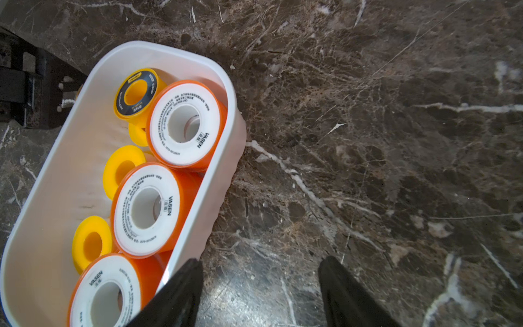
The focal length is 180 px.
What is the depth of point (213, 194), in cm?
14.3
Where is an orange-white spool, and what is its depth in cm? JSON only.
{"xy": [117, 276], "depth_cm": 14.9}
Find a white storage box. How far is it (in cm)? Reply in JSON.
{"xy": [69, 198], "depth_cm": 19.0}
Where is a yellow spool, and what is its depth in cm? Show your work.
Location: (142, 84)
Edge pixels: (125, 120), (151, 69)
Size in the image = √((151 − 125)² + (120 − 69)²) = 57 px
Real size ≈ 5.6 cm
Distance from the camera = focal length × real size ÷ size in the image = 180 × 5.6 ÷ 57 = 17.7 cm
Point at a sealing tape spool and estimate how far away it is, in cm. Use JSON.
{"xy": [186, 123], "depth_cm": 16.6}
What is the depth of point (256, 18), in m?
0.222
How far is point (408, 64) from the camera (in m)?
0.172
